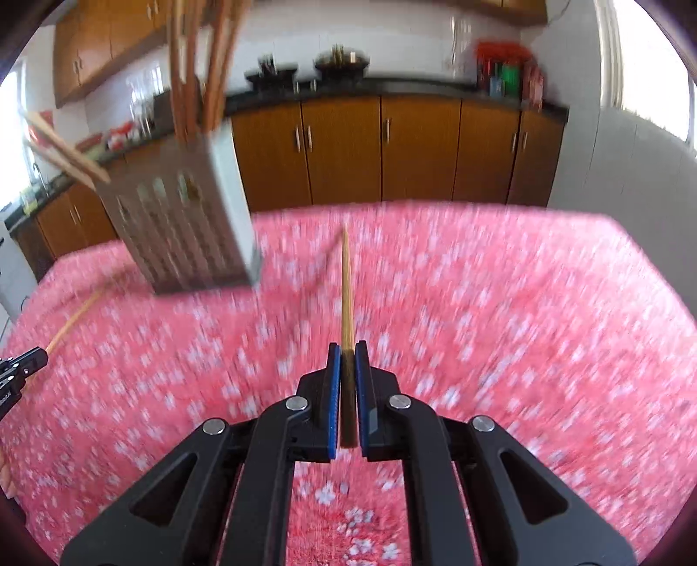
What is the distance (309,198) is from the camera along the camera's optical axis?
1.443 m

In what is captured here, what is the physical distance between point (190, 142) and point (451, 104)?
1.384 metres

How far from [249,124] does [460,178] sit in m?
1.185

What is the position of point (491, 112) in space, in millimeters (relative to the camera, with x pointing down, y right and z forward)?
(-917, 767, 1075)

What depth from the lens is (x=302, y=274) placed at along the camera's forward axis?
262 mm

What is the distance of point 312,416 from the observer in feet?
0.230

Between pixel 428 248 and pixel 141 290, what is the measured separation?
1.130ft

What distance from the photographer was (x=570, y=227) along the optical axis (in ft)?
1.073

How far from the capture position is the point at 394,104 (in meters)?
1.094

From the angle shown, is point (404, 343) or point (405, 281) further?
point (405, 281)

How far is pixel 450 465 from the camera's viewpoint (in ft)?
0.152

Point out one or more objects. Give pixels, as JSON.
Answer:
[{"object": "darker wooden chopstick", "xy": [346, 283]}]

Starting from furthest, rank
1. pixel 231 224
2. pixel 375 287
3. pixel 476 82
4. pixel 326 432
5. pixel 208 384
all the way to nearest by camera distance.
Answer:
pixel 476 82
pixel 375 287
pixel 231 224
pixel 208 384
pixel 326 432

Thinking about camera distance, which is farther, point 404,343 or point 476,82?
point 476,82

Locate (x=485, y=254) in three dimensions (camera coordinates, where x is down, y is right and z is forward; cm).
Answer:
(-3.3, 15.6, 27.7)

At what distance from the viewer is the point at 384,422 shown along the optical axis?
6.7 centimetres

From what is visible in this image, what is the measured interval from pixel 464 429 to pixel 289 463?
4.7 centimetres

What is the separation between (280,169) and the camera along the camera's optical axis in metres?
1.308
